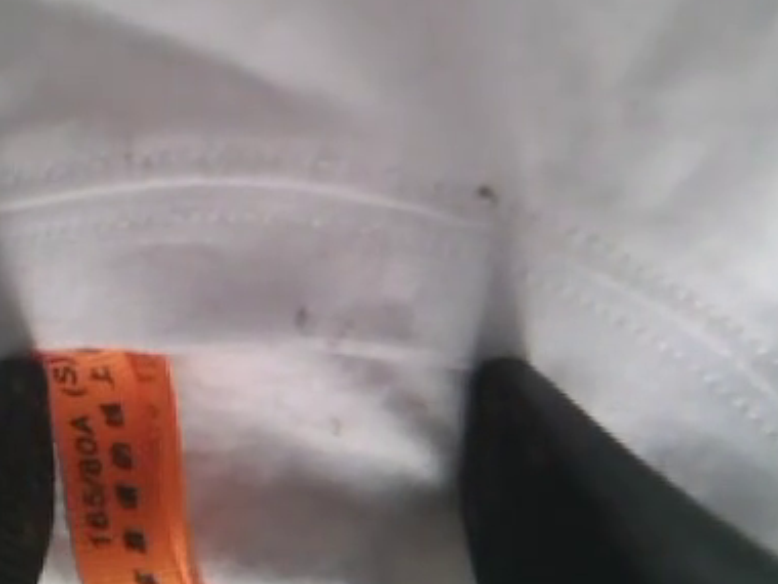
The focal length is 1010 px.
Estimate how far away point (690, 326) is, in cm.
10.2
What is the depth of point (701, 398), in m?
0.10
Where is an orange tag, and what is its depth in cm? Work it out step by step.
Location: (111, 396)
Edges: (65, 504), (182, 473)
Apparent size = sqrt((182 - 65)^2 + (504 - 473)^2) = 121 px
True size ≈ 1.3 cm
Distance from the camera = focal length * true size / apparent size = 1010 * 1.3 / 121 = 10.9 cm
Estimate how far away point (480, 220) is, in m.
0.10
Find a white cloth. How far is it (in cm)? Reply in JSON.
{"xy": [117, 23], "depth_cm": 9.9}
